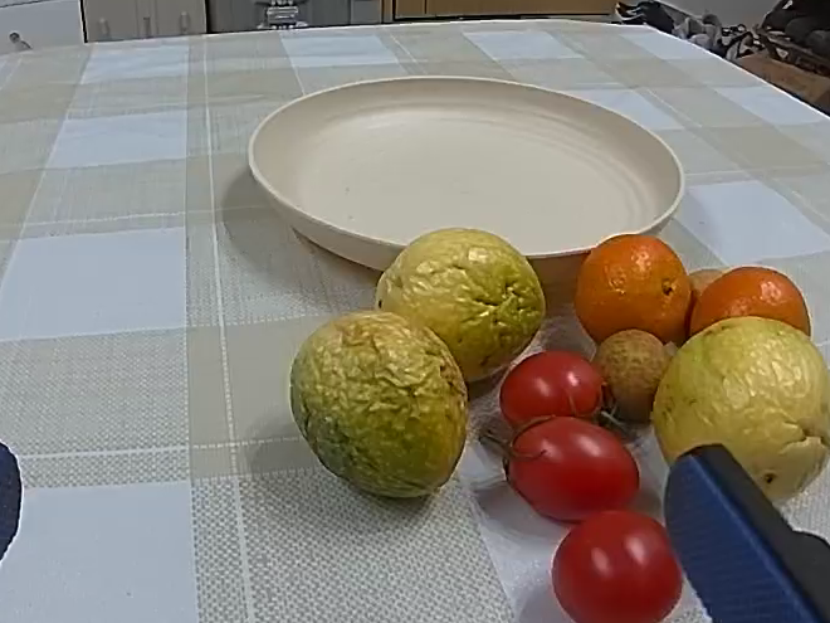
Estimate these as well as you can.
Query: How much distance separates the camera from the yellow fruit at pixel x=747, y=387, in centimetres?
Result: The yellow fruit at pixel x=747, y=387 appears at a camera distance of 19 cm.
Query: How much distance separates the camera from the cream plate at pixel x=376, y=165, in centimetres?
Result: The cream plate at pixel x=376, y=165 appears at a camera distance of 45 cm.
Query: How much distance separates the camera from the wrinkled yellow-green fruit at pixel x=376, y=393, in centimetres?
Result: The wrinkled yellow-green fruit at pixel x=376, y=393 appears at a camera distance of 22 cm.
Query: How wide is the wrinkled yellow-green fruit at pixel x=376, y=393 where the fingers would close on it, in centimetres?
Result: Measured across, the wrinkled yellow-green fruit at pixel x=376, y=393 comes to 5 cm.
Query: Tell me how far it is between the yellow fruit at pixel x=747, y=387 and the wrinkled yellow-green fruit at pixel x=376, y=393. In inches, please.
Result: The yellow fruit at pixel x=747, y=387 and the wrinkled yellow-green fruit at pixel x=376, y=393 sit about 4 in from each other.
